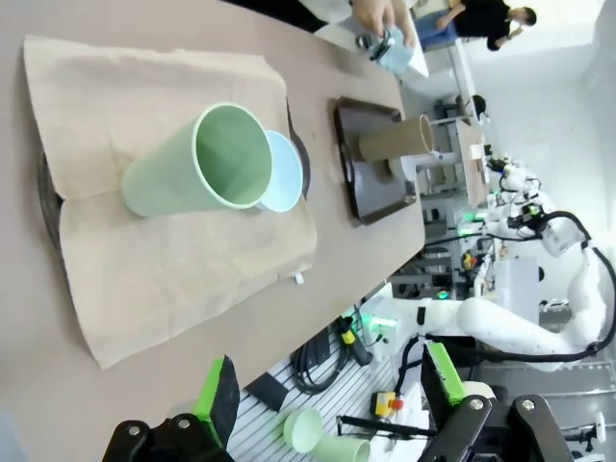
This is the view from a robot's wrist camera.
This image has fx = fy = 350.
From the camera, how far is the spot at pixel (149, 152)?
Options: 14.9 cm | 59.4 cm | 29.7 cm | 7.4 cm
29.7 cm
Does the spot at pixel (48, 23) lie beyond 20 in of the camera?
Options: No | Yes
No
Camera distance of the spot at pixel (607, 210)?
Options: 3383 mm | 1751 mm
3383 mm
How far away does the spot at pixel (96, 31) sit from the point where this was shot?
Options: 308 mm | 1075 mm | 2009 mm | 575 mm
308 mm
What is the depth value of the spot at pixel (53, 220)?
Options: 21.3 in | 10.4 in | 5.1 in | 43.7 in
10.4 in
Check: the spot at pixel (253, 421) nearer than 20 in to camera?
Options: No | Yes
No
